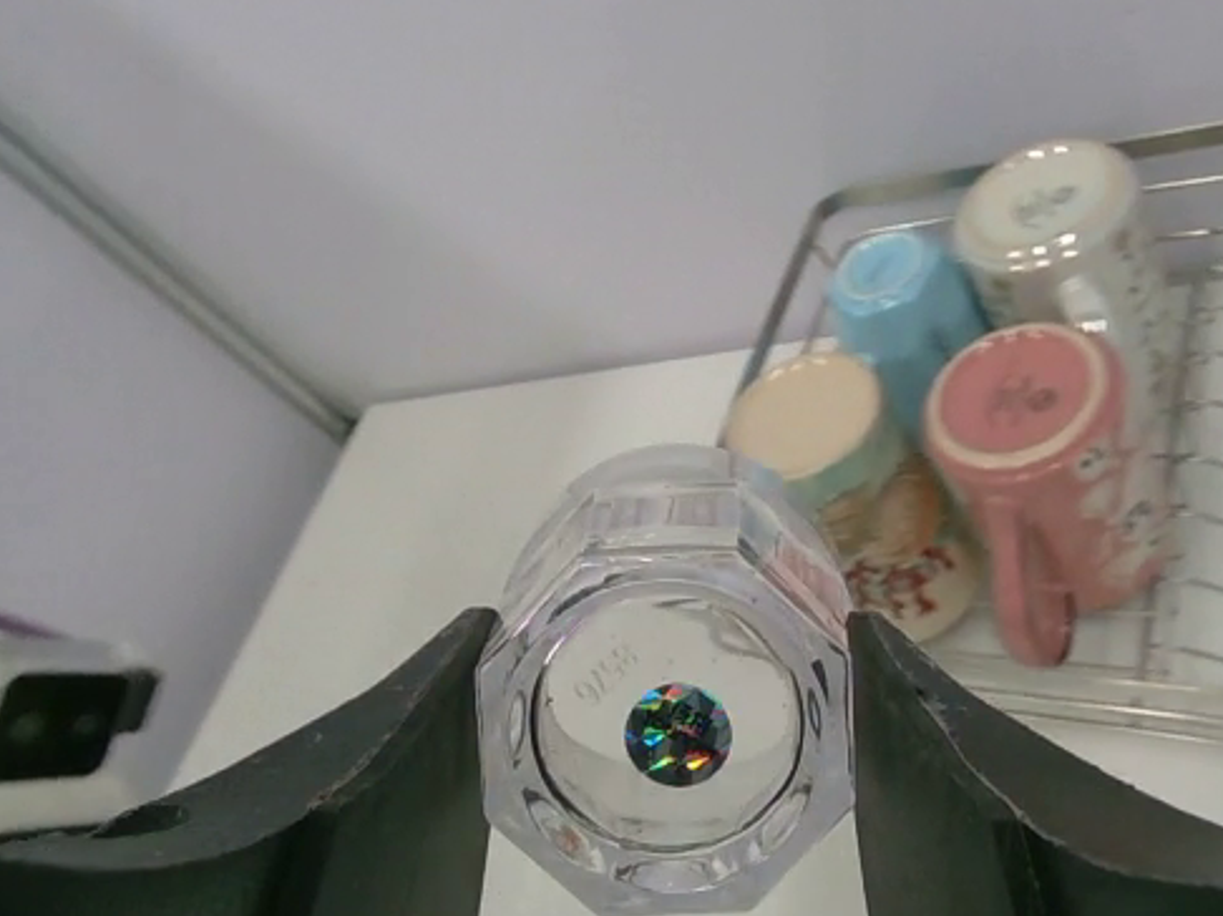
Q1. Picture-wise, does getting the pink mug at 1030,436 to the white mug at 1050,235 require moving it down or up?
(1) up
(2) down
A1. 1

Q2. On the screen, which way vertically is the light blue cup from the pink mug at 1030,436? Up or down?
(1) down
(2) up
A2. 2

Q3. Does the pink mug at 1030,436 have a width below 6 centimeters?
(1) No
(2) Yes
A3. 1

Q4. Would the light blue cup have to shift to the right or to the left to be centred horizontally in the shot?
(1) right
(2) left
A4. 2

